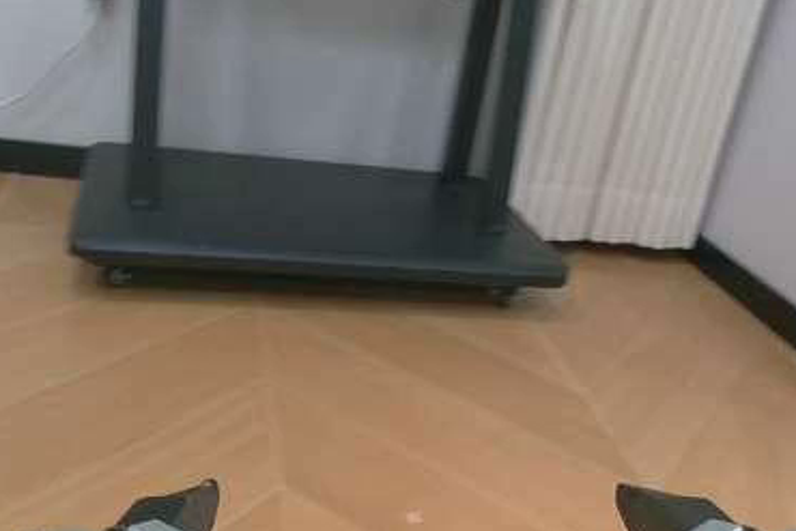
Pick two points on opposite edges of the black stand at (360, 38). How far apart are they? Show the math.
Actual span: about 55.1 cm
Edges: (138, 38), (532, 38)
Span in pixels = 532 - 138 = 394 px
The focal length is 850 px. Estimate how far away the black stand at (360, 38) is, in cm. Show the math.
Depth = focal length * actual span / span in pixels = 850 * 55.1 / 394 = 118.9 cm
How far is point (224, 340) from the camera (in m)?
1.05
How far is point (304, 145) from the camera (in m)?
1.51
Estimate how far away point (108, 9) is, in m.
1.35
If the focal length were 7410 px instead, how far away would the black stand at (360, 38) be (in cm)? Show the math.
Depth = focal length * actual span / span in pixels = 7410 * 55.1 / 394 = 1036.3 cm
